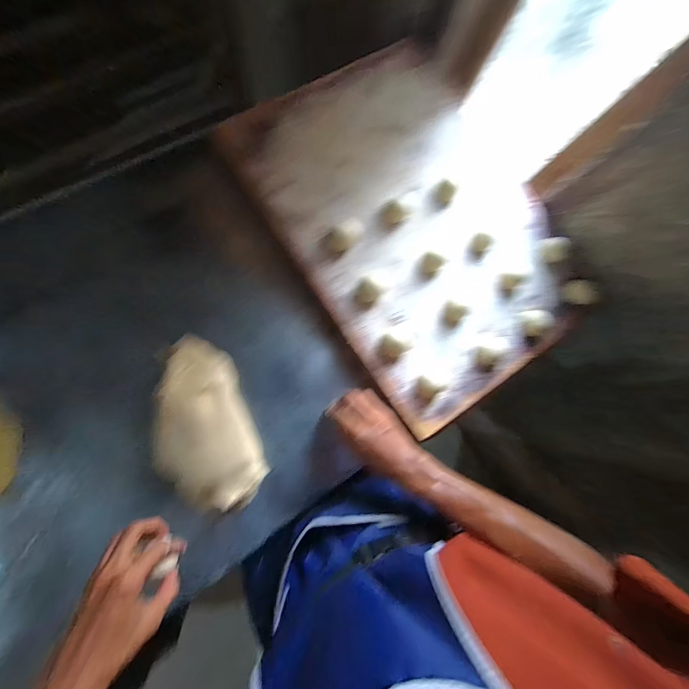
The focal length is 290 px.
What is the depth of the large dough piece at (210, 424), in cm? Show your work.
Edges: (179, 339), (238, 508)
True size ≈ 25.8 cm
Size in pixels = √((238 − 179)² + (508 − 339)²) = 179 px
Distance from the camera = focal length × true size ÷ size in pixels = 290 × 25.8 ÷ 179 = 41.8 cm
